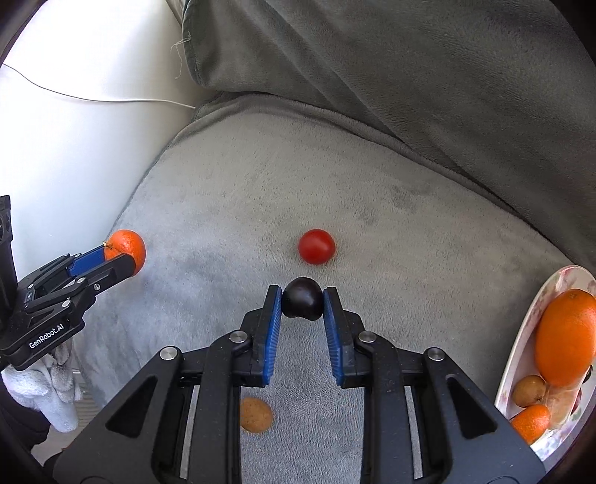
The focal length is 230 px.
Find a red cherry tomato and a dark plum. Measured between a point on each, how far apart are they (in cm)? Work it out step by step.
Red cherry tomato: at (317, 247), depth ~ 15.2 cm
Dark plum: at (302, 299), depth ~ 11.9 cm
Gap in the image plane ~ 2.8 cm
Depth gap = 15.2 - 11.9 = 3.3 cm
Straight-line distance = sqrt(gap in the image plane**2 + depth gap**2) = sqrt(2.8**2 + 3.3**2) = 4.3 cm
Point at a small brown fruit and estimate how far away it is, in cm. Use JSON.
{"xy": [255, 414], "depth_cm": 11.4}
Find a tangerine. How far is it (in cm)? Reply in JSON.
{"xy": [129, 248], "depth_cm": 14.6}
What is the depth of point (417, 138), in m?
0.166
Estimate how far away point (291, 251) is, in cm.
17.3
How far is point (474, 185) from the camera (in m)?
0.161
